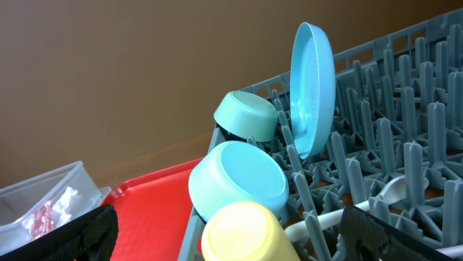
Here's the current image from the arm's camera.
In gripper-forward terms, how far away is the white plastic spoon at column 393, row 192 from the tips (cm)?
12.4
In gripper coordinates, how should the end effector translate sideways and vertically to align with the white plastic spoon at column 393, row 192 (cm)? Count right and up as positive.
17.1, -9.0
